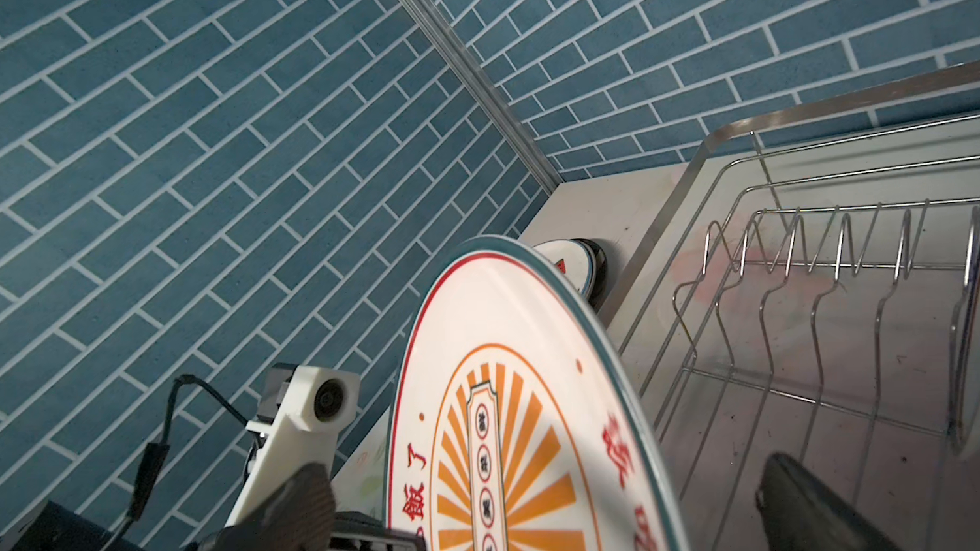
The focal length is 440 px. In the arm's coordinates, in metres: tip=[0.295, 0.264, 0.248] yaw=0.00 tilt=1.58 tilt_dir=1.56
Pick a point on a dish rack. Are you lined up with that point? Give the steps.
Dish rack: at (783, 328)
Going straight down, the gripper lands at: (589, 533)
Gap right in the picture: about 0.082 m
Gap up in the picture: about 0.226 m
Picture right, in the arm's axes = (cos(yaw), sin(yaw)) = (cos(0.00), sin(0.00)) = (1.000, 0.000)
Picture up, in the arm's axes = (-sin(yaw), cos(yaw)) = (0.000, 1.000)
Move = gap right * picture right + gap up * picture up = 0.082 * (1.000, 0.000) + 0.226 * (0.000, 1.000) = (0.082, 0.226) m
Target = tip + move = (0.295, 0.264) + (0.082, 0.226) = (0.377, 0.490) m
Length of the move = sqrt(0.082^2 + 0.226^2) = 0.240 m
Lined up (within 0.02 m)? 0.240 >= 0.02, so no
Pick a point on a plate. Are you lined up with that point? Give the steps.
Plate: at (526, 478)
Going straight down, the gripper lands at: (589, 533)
Gap right in the picture: about -0.022 m
Gap up in the picture: about 0.026 m
Picture right, in the arm's axes = (cos(yaw), sin(yaw)) = (cos(0.00), sin(0.00)) = (1.000, 0.000)
Picture up, in the arm's axes = (-sin(yaw), cos(yaw)) = (0.000, 1.000)
Move = gap right * picture right + gap up * picture up = -0.022 * (1.000, 0.000) + 0.026 * (0.000, 1.000) = (-0.022, 0.026) m
Target = tip + move = (0.295, 0.264) + (-0.022, 0.026) = (0.273, 0.290) m
Length of the move = sqrt((-0.022)^2 + 0.026^2) = 0.034 m
Lined up (within 0.02 m)? 0.034 >= 0.02, so no
